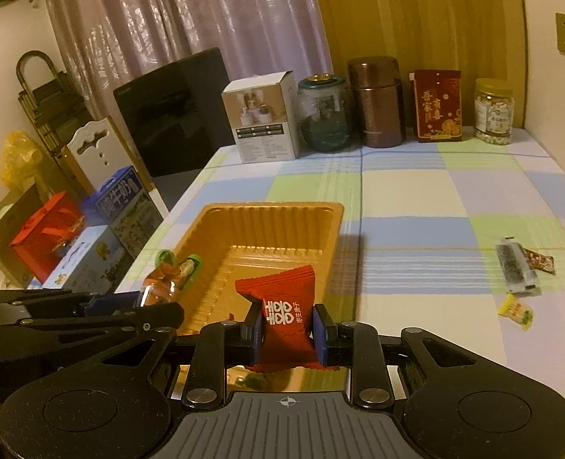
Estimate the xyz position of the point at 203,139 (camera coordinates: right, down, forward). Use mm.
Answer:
(-251, -286, 884)

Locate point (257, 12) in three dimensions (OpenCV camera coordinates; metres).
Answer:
(-0.134, -1.121, 1.216)

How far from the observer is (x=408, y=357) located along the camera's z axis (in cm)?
7.6

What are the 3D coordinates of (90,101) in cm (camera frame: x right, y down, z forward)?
(-144.0, -97.5, 171.8)

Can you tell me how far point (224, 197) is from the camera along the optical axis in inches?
23.30

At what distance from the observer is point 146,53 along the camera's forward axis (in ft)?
4.595

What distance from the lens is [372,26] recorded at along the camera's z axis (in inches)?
20.53

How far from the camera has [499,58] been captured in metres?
0.469

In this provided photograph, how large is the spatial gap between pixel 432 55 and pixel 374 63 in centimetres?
17.1

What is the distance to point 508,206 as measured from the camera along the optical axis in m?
0.377

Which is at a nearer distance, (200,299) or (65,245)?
(200,299)

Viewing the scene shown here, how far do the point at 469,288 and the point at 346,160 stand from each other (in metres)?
0.383

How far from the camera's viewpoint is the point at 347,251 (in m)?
0.401

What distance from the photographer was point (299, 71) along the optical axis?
1375mm

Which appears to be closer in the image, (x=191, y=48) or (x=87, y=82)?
(x=191, y=48)

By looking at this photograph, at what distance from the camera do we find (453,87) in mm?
487

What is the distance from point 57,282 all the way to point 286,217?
69.9 centimetres

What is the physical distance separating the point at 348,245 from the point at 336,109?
0.326 meters

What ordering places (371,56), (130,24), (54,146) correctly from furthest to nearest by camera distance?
(54,146), (130,24), (371,56)

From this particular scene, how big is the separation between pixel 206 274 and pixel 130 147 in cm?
148.7

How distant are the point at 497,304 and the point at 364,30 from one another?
59.9cm

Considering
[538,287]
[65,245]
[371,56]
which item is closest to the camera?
[538,287]

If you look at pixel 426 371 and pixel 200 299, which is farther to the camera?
pixel 200 299
